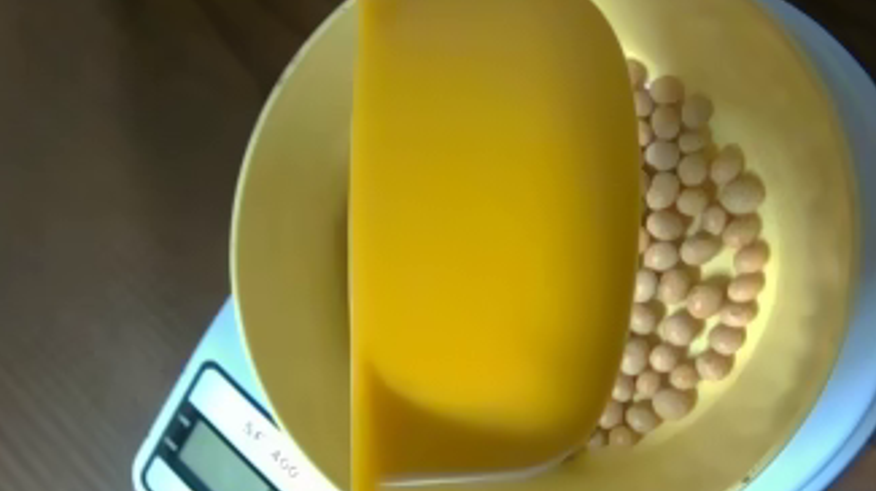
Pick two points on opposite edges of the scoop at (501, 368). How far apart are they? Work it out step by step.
Actual span ≈ 3.0 cm
Endpoints: (351, 368), (618, 368)
Span in the image = 618 − 351 = 267 px
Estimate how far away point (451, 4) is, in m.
0.096
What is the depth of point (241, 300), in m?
0.189
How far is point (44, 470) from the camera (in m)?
0.328
